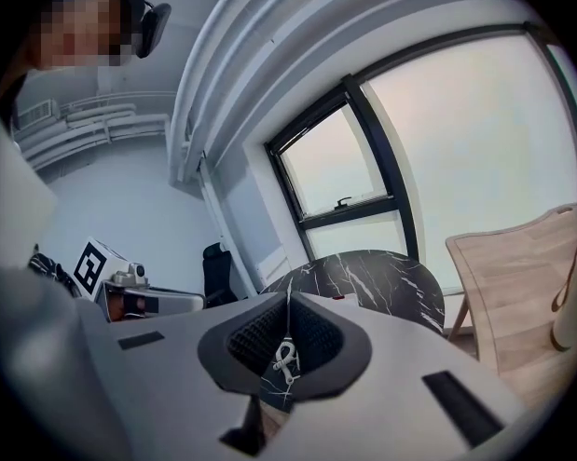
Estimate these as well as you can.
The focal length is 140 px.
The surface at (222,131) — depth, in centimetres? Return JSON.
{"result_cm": 110}
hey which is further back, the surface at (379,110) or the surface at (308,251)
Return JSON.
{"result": "surface at (308,251)"}
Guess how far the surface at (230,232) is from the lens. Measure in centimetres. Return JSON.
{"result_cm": 171}
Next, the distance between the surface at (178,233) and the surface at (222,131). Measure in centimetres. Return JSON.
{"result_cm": 129}
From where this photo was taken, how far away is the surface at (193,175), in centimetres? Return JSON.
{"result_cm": 152}
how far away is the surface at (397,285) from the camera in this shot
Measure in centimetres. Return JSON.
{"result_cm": 40}
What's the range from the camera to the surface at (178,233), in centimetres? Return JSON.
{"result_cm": 151}
